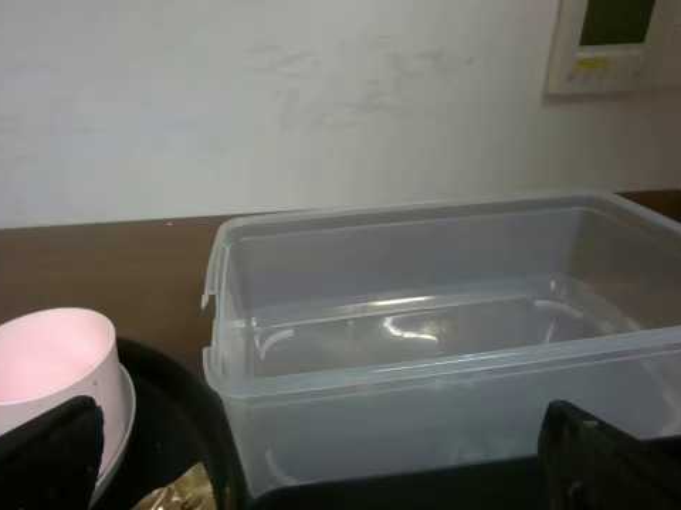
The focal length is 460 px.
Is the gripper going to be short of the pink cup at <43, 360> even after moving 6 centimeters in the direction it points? Yes.
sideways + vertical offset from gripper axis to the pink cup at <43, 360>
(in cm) left 16.1 / down 9.7
